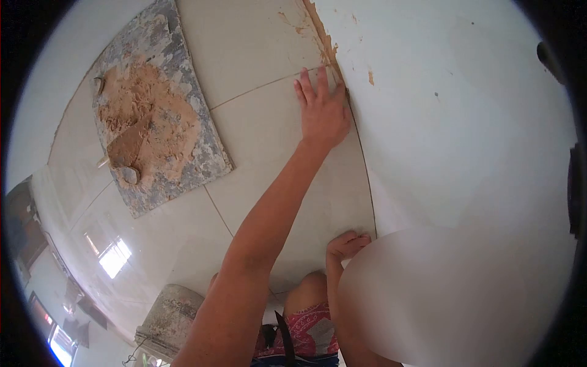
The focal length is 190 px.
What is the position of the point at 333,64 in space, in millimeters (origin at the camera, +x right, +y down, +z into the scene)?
(84, -273, 337)

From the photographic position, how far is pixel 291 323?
42.7cm

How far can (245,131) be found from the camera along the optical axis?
0.396 metres

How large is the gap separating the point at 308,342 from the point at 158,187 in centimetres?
56.9

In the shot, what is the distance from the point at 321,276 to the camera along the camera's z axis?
19.67 inches

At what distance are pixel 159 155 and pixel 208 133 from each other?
0.159 metres

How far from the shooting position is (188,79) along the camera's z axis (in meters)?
0.318

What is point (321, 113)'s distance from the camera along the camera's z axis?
1.052 ft

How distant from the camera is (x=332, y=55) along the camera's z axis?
32.9 cm

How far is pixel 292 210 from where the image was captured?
1.052 feet

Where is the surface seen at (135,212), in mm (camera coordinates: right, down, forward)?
(-516, 70, 442)

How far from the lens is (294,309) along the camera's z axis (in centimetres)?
45.1

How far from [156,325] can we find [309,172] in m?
0.696

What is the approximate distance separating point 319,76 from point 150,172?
480 mm

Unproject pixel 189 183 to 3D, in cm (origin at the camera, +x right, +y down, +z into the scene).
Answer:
(-26.3, -1.8, 41.9)

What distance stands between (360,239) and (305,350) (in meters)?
0.339

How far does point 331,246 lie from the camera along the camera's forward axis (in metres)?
0.490

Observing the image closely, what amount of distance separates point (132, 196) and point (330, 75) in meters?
0.638
